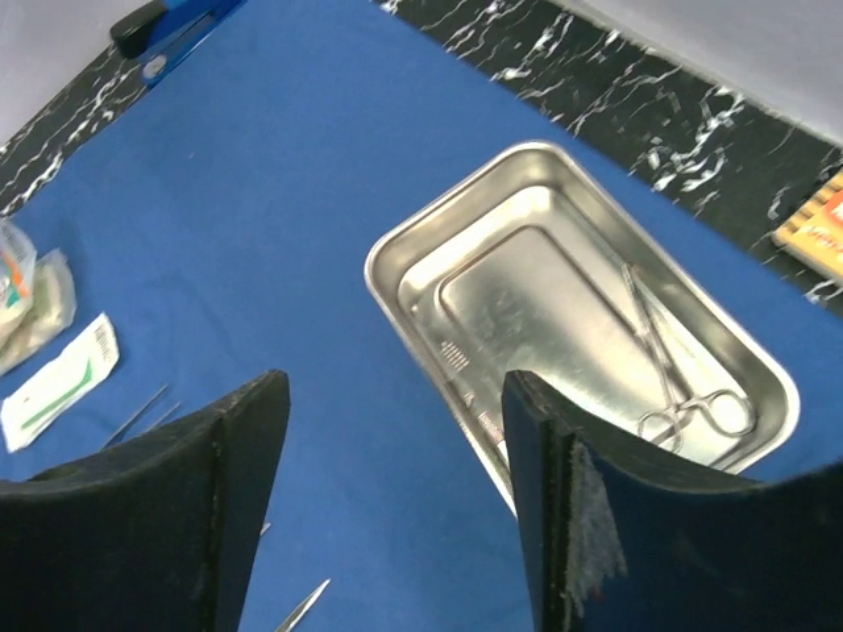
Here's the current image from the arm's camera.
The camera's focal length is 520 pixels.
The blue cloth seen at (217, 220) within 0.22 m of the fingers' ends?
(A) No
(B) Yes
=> (A)
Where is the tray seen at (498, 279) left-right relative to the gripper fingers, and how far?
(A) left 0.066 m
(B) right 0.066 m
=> (B)
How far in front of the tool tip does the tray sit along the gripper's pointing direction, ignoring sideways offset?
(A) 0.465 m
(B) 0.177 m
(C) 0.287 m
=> (B)
